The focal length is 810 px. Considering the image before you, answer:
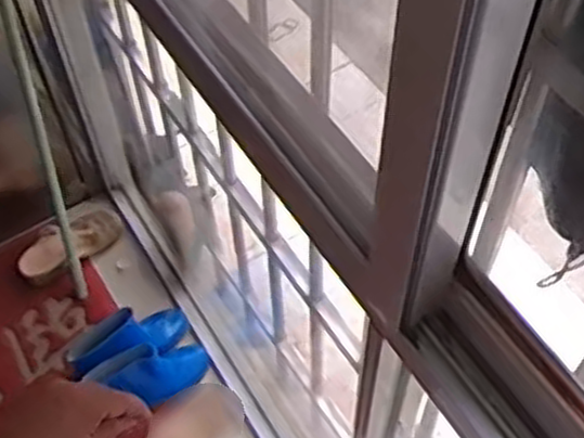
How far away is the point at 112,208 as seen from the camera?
175.3cm

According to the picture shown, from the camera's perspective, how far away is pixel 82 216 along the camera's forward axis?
5.734ft

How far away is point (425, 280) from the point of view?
21.56 inches

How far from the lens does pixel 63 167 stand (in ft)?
5.651

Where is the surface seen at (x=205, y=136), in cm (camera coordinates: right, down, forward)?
(-13.5, -12.9, 126.3)

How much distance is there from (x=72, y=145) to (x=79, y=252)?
225 millimetres

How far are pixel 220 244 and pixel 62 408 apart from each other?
1026 millimetres

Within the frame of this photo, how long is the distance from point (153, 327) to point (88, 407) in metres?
0.951

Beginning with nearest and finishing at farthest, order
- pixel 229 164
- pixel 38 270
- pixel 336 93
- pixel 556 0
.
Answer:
pixel 556 0 < pixel 336 93 < pixel 229 164 < pixel 38 270

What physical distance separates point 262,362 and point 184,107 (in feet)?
1.806

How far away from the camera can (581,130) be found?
51.4cm

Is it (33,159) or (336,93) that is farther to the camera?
(33,159)

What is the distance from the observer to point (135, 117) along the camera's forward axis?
1.530 metres

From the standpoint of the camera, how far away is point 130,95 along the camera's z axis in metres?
1.493

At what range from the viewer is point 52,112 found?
1.648 metres

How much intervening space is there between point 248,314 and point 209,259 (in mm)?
135

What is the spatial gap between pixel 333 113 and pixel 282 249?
1.361 ft

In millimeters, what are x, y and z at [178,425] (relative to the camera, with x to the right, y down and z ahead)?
(-208, 378, 1485)

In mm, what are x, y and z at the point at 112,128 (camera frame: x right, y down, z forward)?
(-363, -183, 1634)

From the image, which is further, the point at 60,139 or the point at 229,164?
the point at 60,139

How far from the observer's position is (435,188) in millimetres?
448

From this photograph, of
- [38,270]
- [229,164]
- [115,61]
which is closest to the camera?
[229,164]

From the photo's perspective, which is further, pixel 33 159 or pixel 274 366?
pixel 33 159
